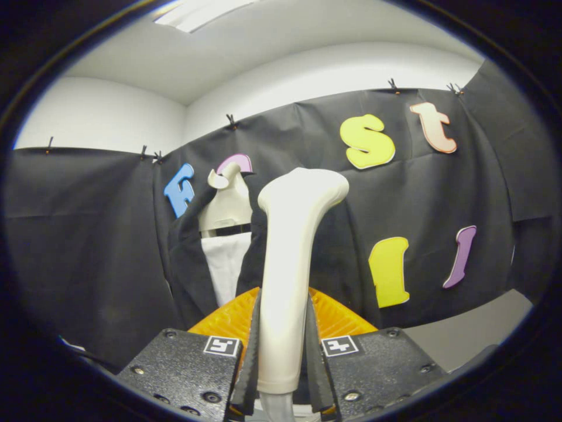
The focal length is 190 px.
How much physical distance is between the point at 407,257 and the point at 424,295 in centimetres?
21.6

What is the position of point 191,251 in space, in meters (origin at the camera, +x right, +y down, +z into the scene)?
(-0.165, 0.084, 0.310)

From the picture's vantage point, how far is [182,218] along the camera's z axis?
0.332 m

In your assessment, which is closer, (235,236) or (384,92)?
(235,236)

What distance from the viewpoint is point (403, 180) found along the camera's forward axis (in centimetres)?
54.8

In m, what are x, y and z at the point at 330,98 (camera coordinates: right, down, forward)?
(0.210, -0.565, 0.658)

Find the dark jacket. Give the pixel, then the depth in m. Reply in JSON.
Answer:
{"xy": [187, 258], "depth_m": 0.306}

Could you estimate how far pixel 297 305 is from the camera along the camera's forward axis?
0.347ft

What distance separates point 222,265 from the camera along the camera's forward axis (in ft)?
0.993

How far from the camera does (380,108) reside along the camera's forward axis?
22.70 inches

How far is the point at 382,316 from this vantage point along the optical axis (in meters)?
0.526

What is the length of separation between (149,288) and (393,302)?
1119 millimetres

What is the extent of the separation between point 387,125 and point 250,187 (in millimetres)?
623

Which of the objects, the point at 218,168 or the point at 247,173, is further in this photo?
the point at 218,168

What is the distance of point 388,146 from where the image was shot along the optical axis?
1.854 feet

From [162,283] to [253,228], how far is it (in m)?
0.908

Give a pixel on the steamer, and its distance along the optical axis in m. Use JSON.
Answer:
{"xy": [286, 264], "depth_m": 0.122}

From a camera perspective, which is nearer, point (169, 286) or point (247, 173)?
point (247, 173)

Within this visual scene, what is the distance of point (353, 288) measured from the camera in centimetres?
23.5
